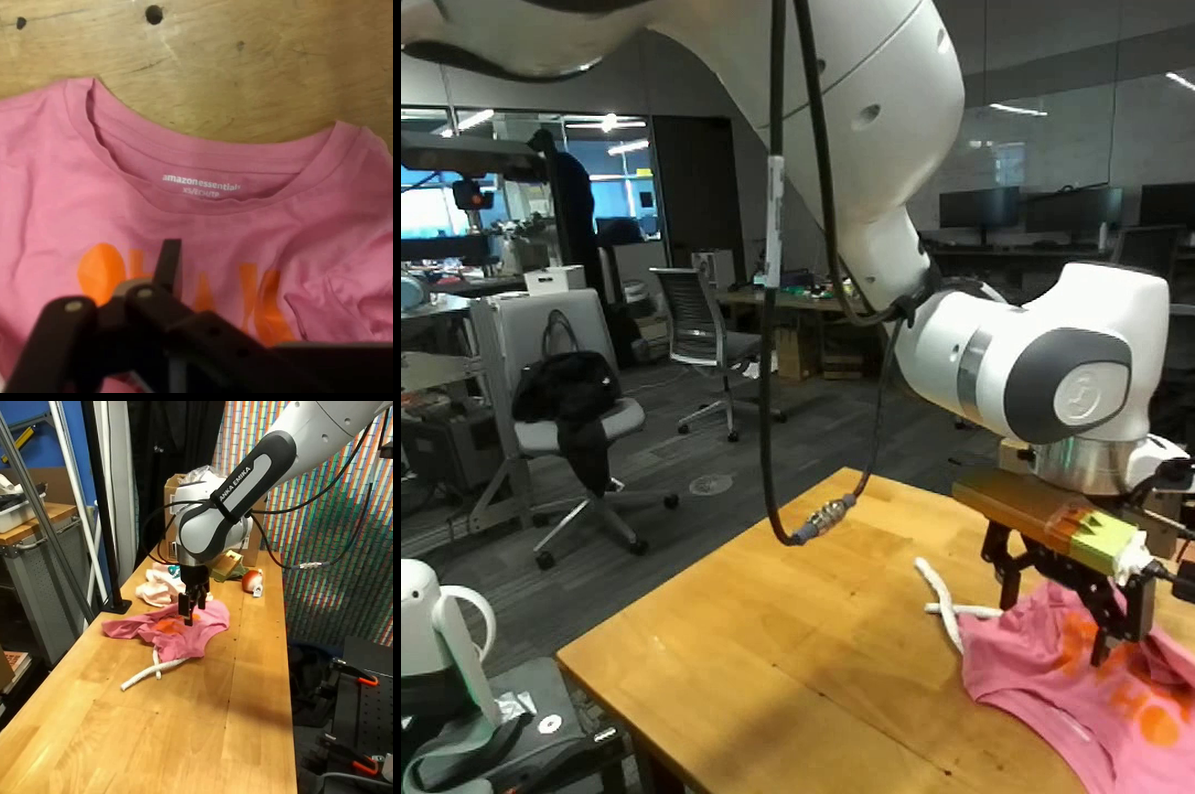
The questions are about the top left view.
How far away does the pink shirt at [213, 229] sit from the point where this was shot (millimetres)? 243 mm
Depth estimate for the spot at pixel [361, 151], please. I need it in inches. 9.0 in
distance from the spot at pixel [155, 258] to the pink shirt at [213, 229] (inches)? 1.6 in
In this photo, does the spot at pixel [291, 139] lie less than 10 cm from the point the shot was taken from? Nope
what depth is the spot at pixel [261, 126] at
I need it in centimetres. 23.1 cm
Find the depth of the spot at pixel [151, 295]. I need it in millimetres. 114 mm
